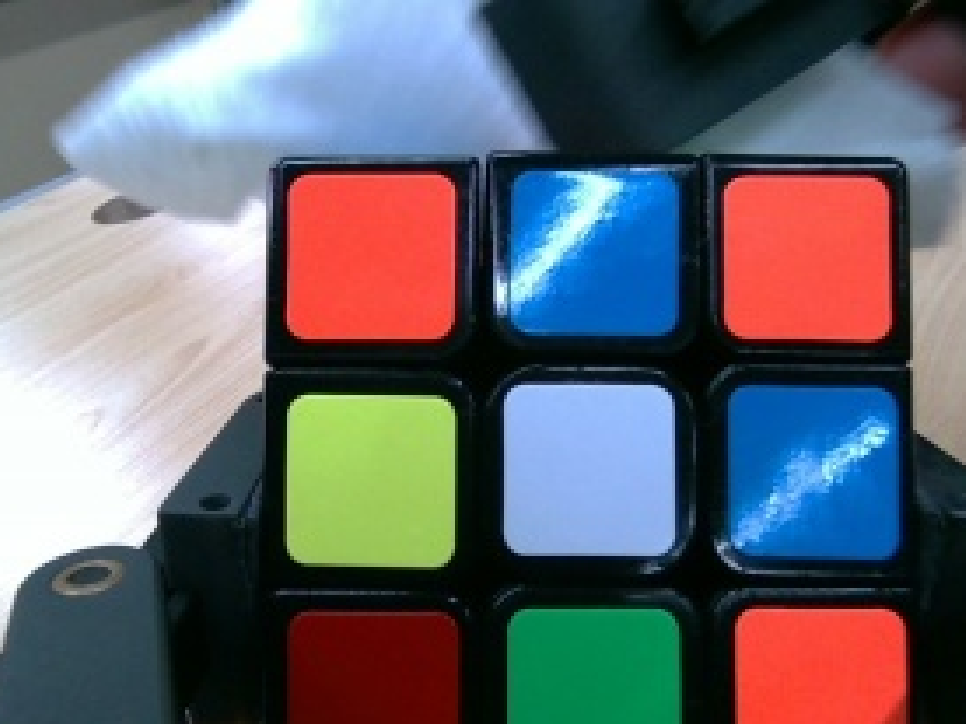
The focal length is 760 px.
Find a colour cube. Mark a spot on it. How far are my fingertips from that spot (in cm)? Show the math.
Where the fingertips would meet: at (540, 463), depth ~ 11.2 cm
Colour cube: at (589, 540), depth ~ 7.1 cm
Forward = object depth - fingertip depth = 7.1 - 11.2 = -4.1 cm
Right of the fingertips ~ 0.1 cm
Down from the fingertips ~ 0.5 cm
Total distance = sqrt(forward**2 + right**2 + down**2) = sqrt((-4.1)**2 + 0.1**2 + 0.5**2) = 4.1 cm
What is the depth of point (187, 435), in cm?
25.9
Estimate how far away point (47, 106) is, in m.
1.507
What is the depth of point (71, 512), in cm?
23.5
